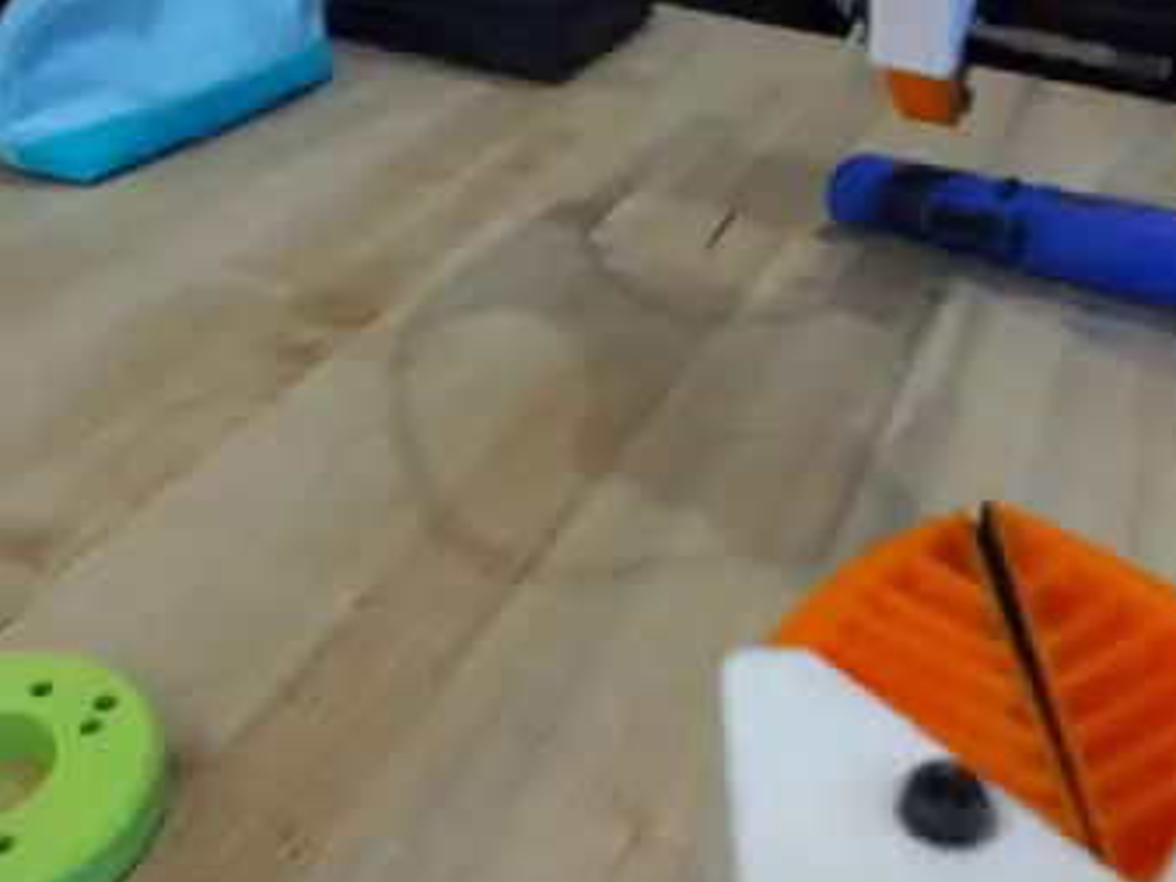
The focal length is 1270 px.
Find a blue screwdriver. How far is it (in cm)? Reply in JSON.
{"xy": [1139, 253], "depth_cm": 59.6}
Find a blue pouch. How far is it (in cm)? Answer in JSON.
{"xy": [159, 36], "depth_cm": 66.7}
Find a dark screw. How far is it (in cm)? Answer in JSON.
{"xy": [943, 806], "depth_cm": 11.0}
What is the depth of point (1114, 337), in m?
0.59
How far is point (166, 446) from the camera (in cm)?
47.5
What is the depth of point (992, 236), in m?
0.62
